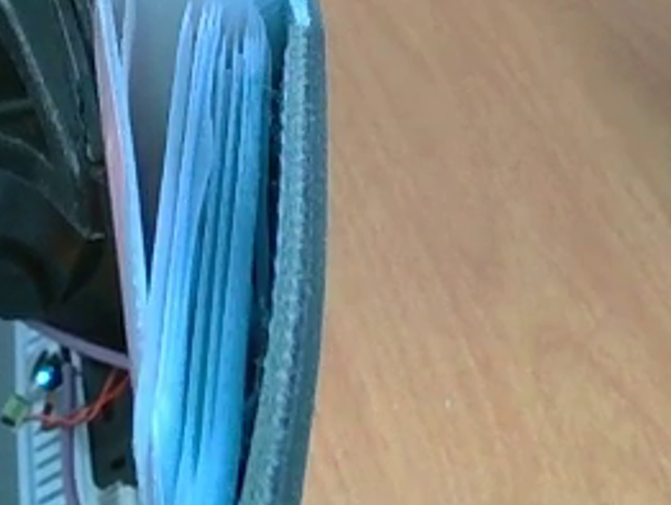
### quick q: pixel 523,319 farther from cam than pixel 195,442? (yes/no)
Yes

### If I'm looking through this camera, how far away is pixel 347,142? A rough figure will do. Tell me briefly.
Pixel 347,142 appears at a camera distance of 560 millimetres.

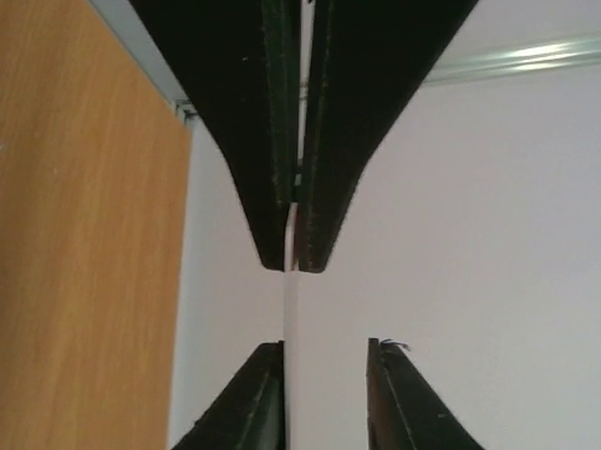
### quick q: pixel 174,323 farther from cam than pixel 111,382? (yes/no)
Yes

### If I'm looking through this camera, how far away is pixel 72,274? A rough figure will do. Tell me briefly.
Pixel 72,274 appears at a camera distance of 433 millimetres.

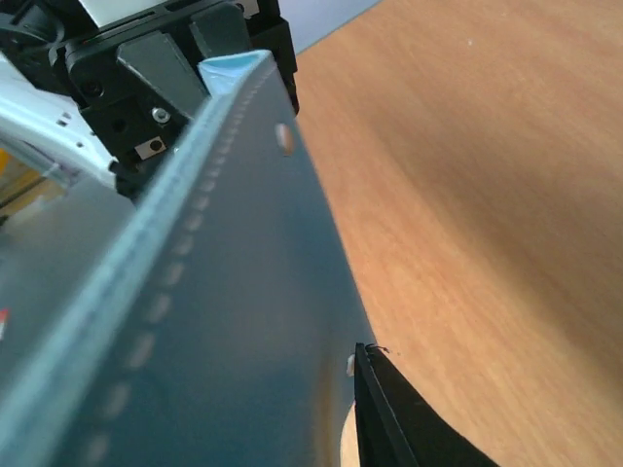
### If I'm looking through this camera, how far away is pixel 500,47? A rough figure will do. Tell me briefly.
Pixel 500,47 appears at a camera distance of 490 millimetres.

